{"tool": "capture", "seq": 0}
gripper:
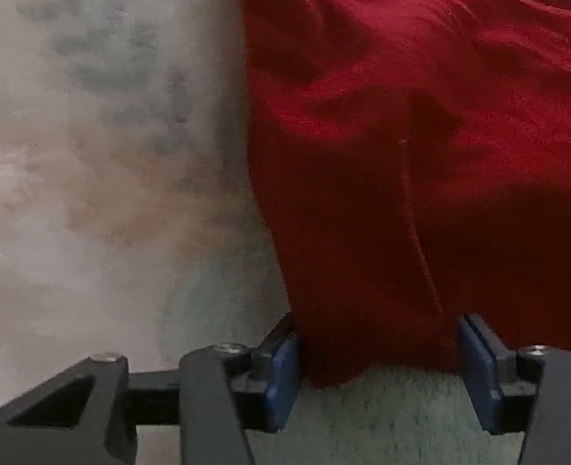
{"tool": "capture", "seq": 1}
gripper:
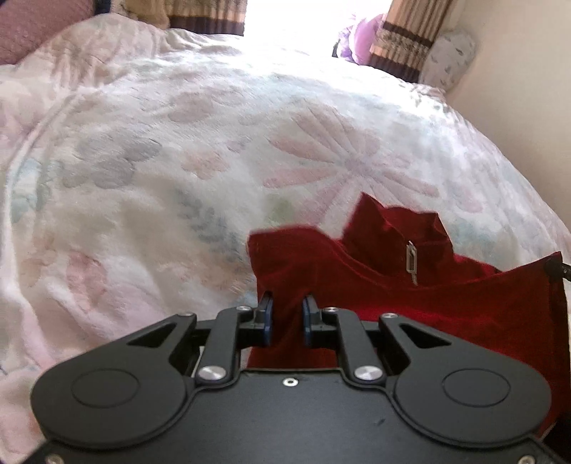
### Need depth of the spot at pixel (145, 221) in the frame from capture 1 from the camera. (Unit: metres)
0.273 m.

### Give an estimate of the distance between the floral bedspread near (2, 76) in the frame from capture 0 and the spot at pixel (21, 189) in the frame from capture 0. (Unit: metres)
0.045 m.

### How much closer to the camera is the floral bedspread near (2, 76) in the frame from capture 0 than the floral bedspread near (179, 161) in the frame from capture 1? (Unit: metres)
0.177 m.

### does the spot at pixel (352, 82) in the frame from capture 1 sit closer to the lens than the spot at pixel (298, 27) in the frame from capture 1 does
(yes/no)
Yes.

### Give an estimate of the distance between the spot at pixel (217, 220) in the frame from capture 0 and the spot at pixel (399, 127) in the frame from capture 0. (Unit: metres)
0.062 m.

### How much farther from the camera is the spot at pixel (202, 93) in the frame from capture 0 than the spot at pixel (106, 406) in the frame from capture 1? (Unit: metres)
0.155 m.

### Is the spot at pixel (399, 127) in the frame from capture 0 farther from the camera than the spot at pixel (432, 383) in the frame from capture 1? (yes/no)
Yes.

